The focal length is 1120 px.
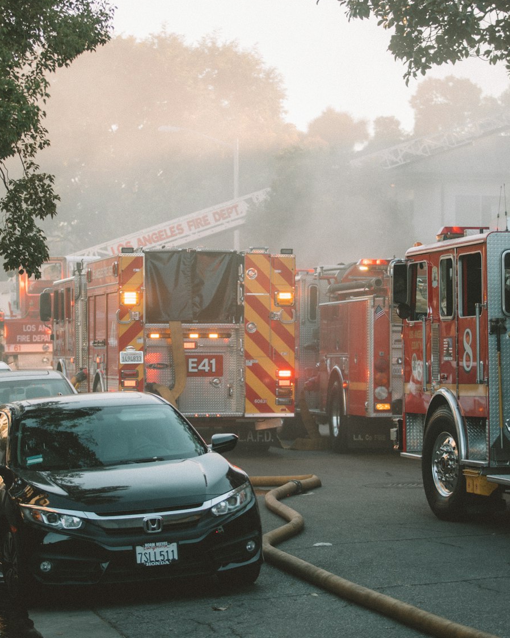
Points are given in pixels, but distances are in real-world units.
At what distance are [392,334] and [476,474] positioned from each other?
24.9 feet

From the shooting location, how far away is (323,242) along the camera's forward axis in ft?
139

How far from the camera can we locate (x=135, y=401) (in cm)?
881

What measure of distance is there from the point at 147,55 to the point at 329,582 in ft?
209

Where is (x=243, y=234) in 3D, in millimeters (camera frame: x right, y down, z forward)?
(-495, -3674, 48854)

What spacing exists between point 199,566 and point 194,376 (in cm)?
991

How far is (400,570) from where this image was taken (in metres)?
8.09

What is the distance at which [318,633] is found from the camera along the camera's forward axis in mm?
6340

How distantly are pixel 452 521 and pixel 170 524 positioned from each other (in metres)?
4.19

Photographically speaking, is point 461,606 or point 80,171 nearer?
point 461,606

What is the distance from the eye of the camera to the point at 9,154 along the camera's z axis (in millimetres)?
15200

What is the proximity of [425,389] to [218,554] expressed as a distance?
4555 mm

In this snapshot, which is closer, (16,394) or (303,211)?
(16,394)

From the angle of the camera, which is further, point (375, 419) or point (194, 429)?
point (375, 419)

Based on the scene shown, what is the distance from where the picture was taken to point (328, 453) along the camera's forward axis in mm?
18425

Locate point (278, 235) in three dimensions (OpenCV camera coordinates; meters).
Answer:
(0.96, -3.36, 45.22)

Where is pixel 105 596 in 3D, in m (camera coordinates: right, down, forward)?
(-1.01, 1.88, 7.55)

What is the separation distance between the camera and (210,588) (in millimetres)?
7738

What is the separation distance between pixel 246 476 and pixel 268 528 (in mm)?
2244

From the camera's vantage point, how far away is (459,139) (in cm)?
4687

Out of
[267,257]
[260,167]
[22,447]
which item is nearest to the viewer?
[22,447]

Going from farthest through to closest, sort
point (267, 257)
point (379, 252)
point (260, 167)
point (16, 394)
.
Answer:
point (260, 167), point (379, 252), point (267, 257), point (16, 394)

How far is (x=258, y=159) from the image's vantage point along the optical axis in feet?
220
